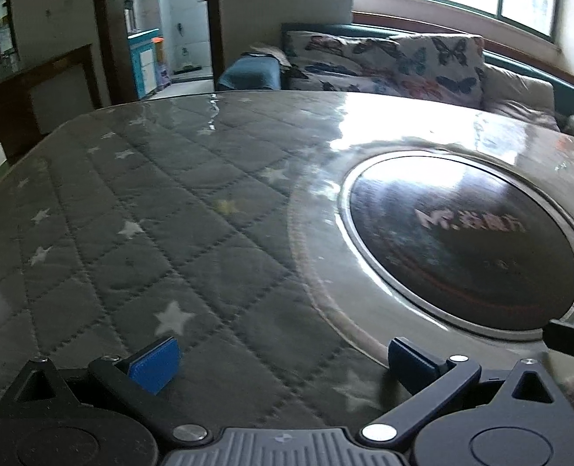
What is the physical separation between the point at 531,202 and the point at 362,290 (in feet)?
0.791

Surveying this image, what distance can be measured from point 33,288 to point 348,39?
177.1 centimetres

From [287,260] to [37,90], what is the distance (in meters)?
2.615

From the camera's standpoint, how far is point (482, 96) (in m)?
1.515

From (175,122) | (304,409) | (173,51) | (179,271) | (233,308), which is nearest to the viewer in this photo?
(304,409)

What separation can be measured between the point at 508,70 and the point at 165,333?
2179 millimetres

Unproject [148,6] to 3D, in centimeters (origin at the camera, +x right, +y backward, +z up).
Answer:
(-163.3, -293.9, 278.4)

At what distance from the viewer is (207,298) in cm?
18.3

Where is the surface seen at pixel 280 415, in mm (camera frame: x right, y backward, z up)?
(-3, -130, -82)

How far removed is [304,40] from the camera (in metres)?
1.498

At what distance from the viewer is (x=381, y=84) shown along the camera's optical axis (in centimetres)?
148.5

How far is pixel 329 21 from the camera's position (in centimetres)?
159.6

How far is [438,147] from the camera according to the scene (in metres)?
0.348

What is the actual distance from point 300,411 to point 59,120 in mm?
2650

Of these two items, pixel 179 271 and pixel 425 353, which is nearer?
pixel 425 353

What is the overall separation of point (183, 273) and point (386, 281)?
0.129 meters

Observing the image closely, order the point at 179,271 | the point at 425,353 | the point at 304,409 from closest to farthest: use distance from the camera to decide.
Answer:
the point at 425,353
the point at 304,409
the point at 179,271

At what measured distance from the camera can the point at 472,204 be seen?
0.864ft

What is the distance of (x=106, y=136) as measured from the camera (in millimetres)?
396

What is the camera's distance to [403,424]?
61 millimetres

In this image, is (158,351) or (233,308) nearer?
(158,351)

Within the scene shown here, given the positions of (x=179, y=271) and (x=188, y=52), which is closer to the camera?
(x=179, y=271)

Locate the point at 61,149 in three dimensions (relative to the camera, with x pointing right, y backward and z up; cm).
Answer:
(-33.1, -38.5, 13.2)
